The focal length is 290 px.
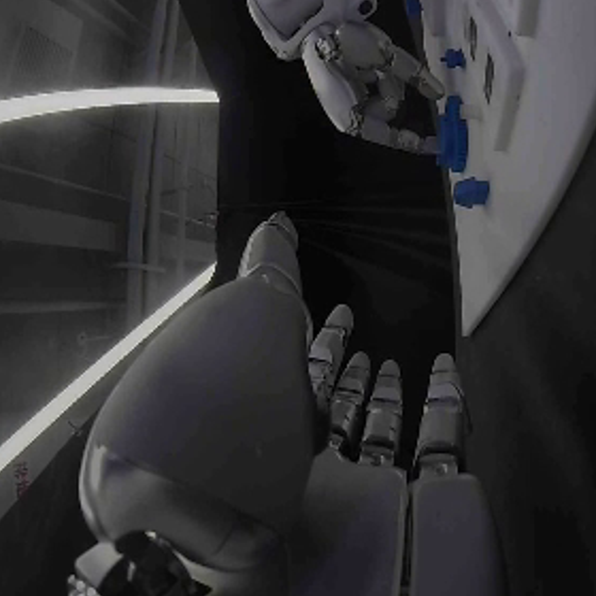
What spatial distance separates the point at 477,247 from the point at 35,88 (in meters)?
2.77

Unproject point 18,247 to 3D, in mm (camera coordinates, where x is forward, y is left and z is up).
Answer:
(1395, 1924, 245)

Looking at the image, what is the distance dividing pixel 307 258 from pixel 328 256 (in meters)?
0.09

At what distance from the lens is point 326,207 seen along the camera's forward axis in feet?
3.92

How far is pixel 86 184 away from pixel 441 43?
7.893ft

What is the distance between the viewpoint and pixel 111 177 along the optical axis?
1962 millimetres

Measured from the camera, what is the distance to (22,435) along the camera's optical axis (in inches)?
38.36

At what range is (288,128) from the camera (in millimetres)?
1319

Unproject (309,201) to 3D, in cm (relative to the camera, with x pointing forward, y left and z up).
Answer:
(123.6, -5.4, 33.5)

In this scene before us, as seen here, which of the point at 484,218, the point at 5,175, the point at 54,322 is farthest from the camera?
the point at 54,322

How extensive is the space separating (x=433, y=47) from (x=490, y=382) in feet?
1.06

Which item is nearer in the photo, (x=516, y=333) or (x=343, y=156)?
(x=516, y=333)

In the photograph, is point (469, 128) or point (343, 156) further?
point (343, 156)

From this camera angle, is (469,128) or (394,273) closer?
(469,128)

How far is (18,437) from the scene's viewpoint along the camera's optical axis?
3.117ft

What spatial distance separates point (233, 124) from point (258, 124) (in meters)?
0.19

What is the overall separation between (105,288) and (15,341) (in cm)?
79.7

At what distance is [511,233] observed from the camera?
0.14m

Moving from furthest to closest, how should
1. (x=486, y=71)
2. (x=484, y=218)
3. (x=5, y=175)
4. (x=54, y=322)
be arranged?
(x=54, y=322) > (x=5, y=175) > (x=484, y=218) > (x=486, y=71)

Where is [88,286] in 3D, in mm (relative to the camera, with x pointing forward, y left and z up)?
(1884, 1625, 49)

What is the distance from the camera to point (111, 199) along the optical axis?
6.512ft

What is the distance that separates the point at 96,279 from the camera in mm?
1940

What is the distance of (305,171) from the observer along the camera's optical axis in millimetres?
1265
